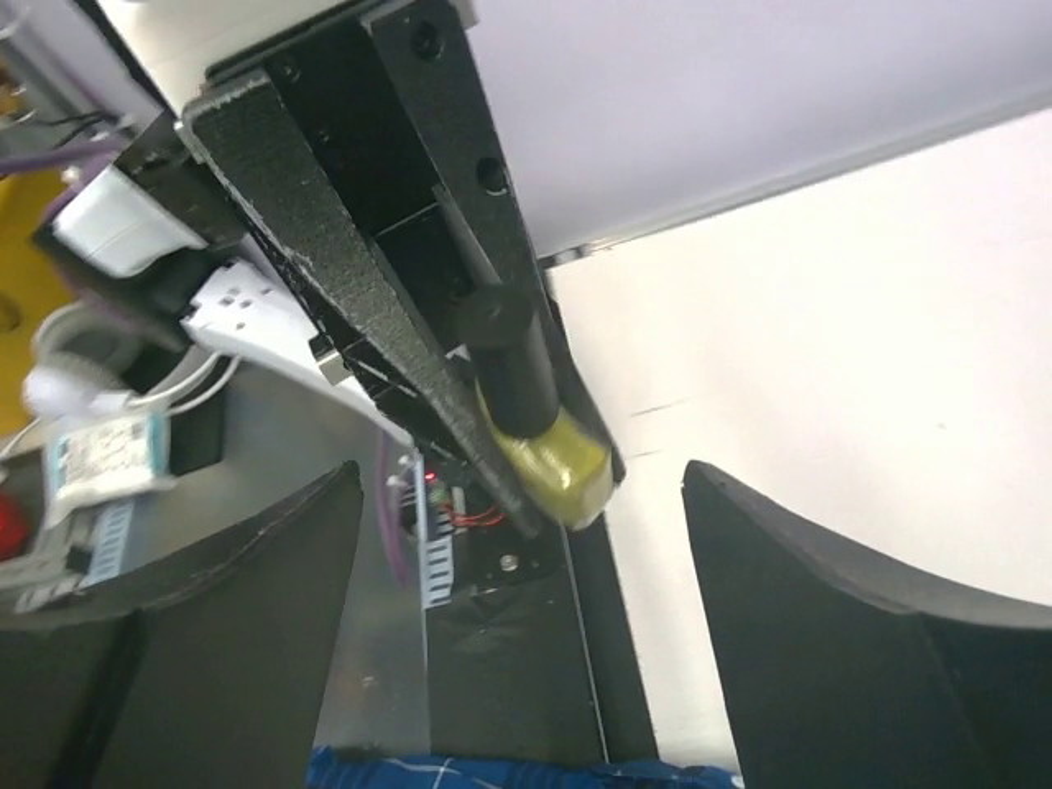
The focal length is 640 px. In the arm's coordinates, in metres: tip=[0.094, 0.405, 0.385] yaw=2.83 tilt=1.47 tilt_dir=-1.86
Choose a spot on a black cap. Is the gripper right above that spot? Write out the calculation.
Black cap: at (498, 327)
Where the gripper would land: (521, 478)
Gap right in the picture: about 0.010 m (as if seen from straight overhead; perspective puts the point's pixel left of the landing spot)
Gap up in the picture: about 0.006 m
Picture right, in the arm's axes = (cos(yaw), sin(yaw)) = (cos(2.83), sin(2.83)) = (-0.952, 0.307)
Picture up, in the arm's axes = (-sin(yaw), cos(yaw)) = (-0.307, -0.952)
Move = gap right * picture right + gap up * picture up = 0.010 * (-0.952, 0.307) + 0.006 * (-0.307, -0.952) = (-0.011, -0.003) m
Target = tip + move = (0.094, 0.405) + (-0.011, -0.003) = (0.083, 0.402) m
Length of the move = sqrt((-0.011)^2 + (-0.003)^2) = 0.011 m
Lined up (within 0.02 m)? 0.011 < 0.02, so yes
